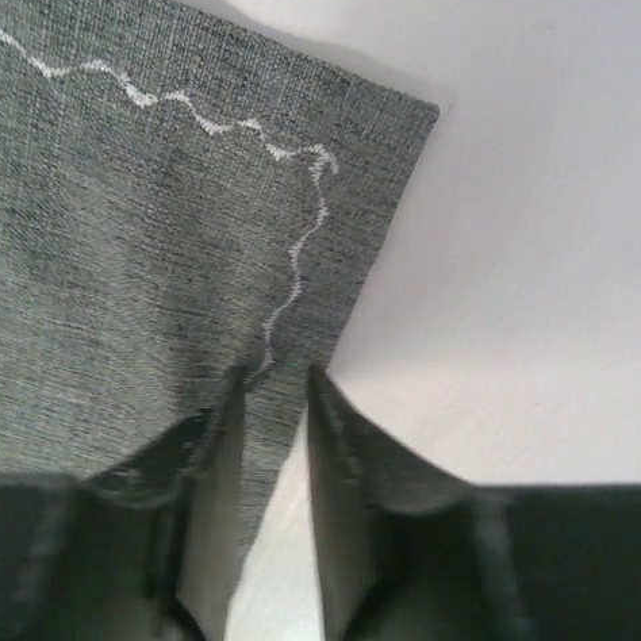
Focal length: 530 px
The distance separating the stitched grey placemat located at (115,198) from the fingertips is 2.5 in.
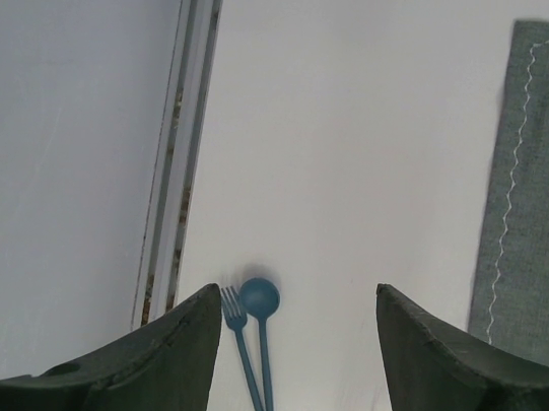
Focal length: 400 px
The distance separating the blue fork from the fingertips is 11.0 in.
